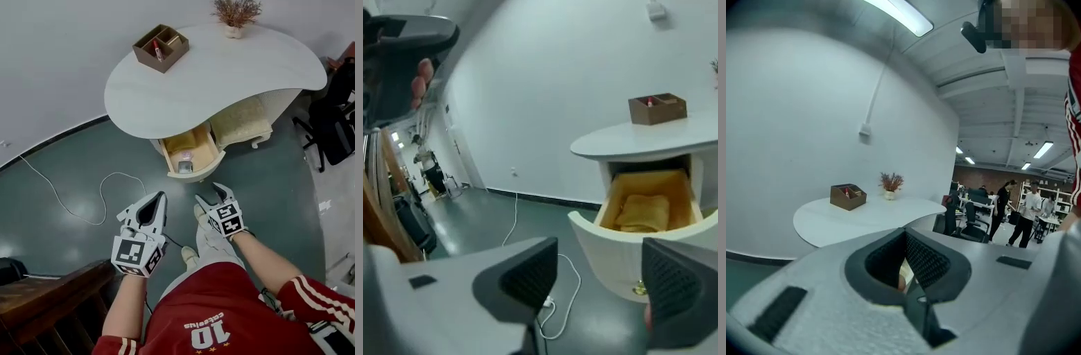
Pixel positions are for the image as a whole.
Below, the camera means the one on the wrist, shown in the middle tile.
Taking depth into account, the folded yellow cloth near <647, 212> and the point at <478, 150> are 2.48 meters apart.
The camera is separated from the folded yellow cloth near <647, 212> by 0.35 meters.
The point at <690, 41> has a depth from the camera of 0.29 meters.
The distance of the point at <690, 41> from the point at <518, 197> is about 2.23 meters.
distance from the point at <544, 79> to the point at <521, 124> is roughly 0.50 meters
